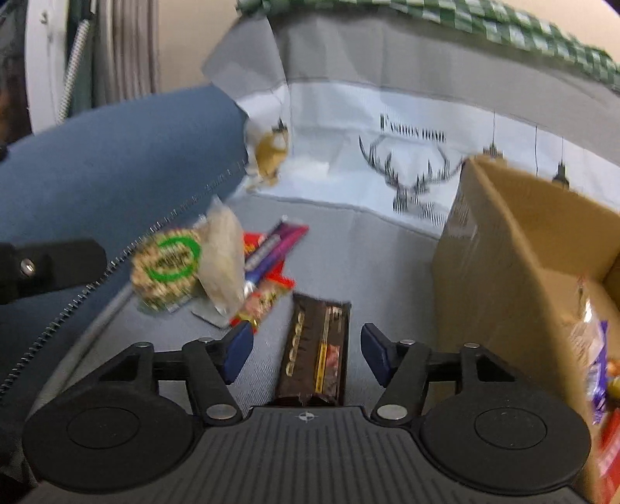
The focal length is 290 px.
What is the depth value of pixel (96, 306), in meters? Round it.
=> approx. 0.21 m
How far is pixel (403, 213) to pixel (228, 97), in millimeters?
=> approx. 333 mm
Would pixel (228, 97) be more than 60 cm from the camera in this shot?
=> no
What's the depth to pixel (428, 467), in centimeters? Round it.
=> approx. 4 cm
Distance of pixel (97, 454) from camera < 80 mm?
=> yes
